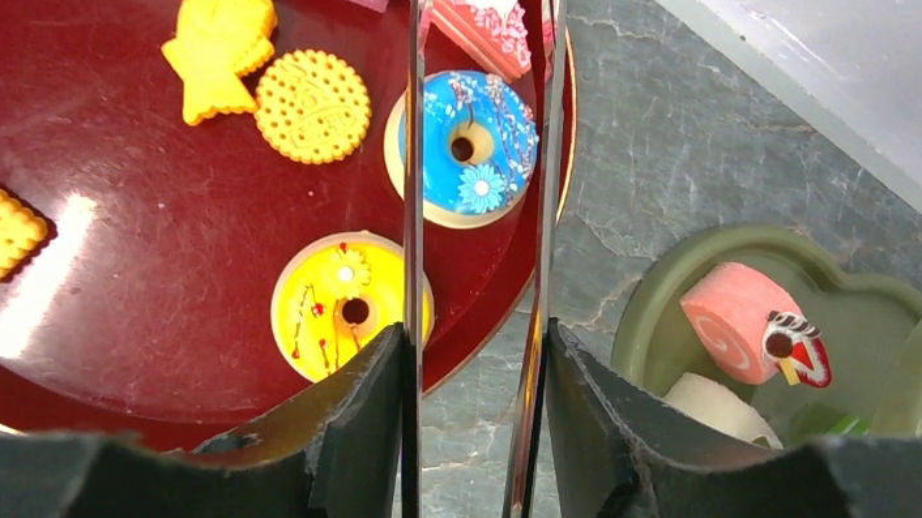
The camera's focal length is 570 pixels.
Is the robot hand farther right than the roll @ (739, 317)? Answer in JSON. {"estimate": false}
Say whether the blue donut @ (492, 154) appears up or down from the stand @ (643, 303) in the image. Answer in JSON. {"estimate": "up"}
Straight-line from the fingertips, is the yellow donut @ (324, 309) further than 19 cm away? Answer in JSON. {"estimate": false}
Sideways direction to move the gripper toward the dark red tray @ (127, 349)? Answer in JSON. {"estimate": "left"}
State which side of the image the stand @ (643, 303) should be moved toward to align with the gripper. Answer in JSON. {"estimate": "left"}
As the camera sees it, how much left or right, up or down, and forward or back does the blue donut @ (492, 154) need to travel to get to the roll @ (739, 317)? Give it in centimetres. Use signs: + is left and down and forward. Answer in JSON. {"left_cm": -12.3, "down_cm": 7.3, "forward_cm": 3.7}
